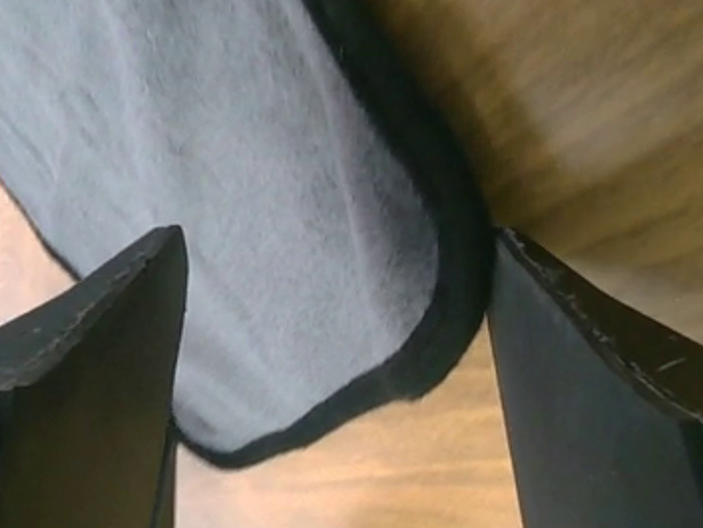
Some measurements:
How far apart, point to point, are the spot at pixel x=476, y=327 and the spot at pixel x=38, y=401, in centimeters? Roughly is fine. Answer: 11
is the camera less than 17 centimetres away from the spot at pixel x=38, y=401
Answer yes or no. Answer: Yes
What distance is the spot at pixel x=542, y=313 from the camera at, in centimeters? Roughly is fine. Answer: 12
